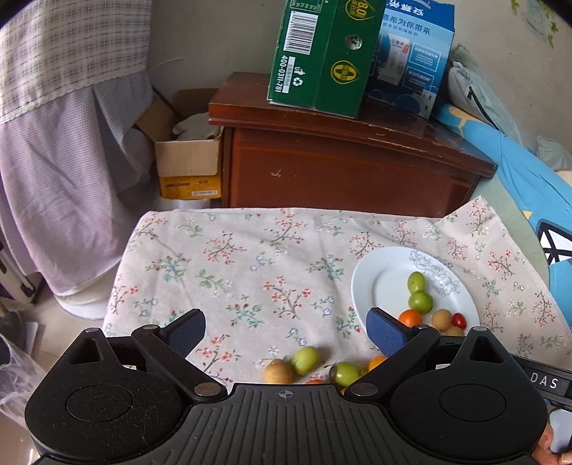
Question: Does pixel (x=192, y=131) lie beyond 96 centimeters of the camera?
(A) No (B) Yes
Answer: A

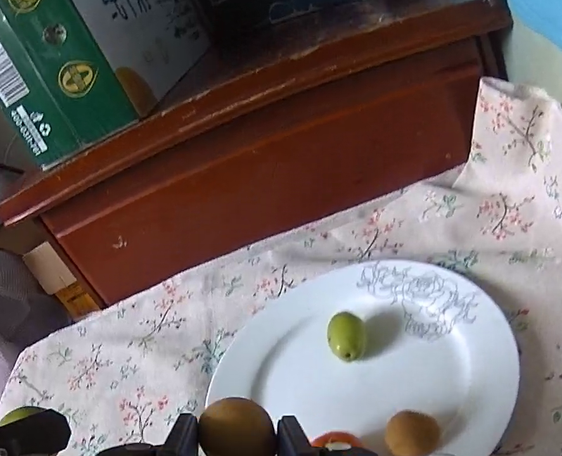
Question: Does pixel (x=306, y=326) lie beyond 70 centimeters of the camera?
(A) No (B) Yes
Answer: A

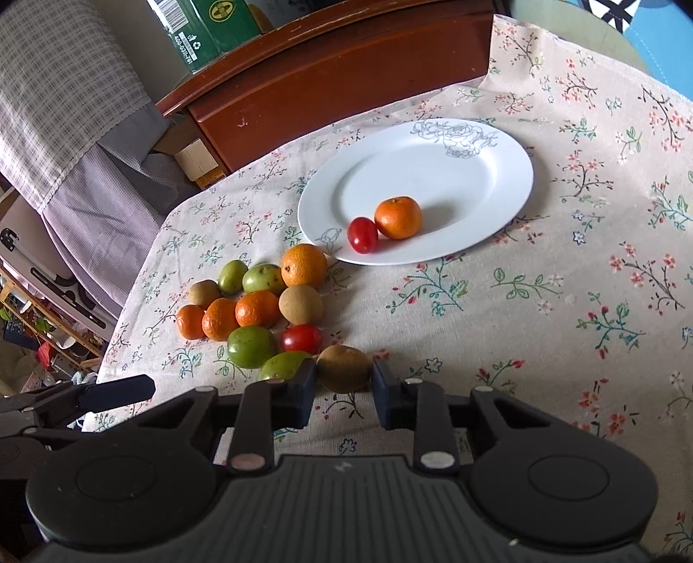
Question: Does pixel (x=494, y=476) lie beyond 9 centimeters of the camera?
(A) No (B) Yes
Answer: A

